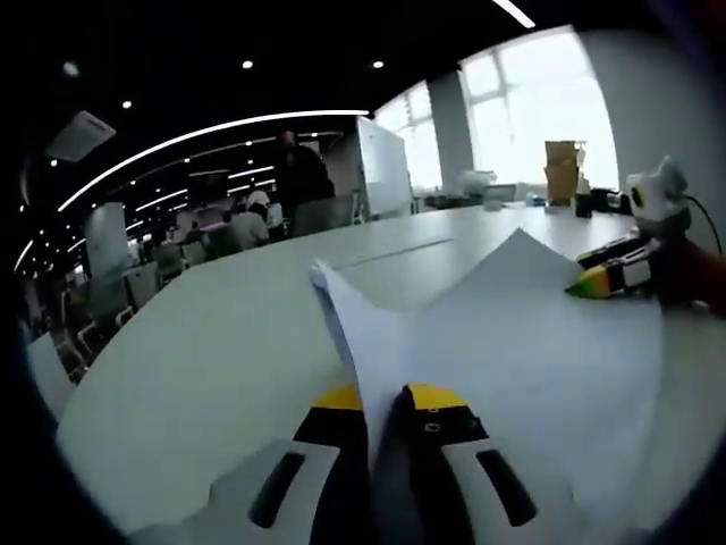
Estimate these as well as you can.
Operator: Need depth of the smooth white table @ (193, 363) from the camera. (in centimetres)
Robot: 15.8 cm.
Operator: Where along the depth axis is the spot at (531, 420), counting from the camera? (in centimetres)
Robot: 8.4 cm.
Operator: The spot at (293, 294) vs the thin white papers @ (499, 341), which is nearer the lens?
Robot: The thin white papers @ (499, 341).
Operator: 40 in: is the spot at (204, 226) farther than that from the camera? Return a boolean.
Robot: True
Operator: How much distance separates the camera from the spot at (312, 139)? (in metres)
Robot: 5.056 m.
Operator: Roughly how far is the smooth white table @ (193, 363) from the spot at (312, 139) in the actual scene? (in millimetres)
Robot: 6174 mm.
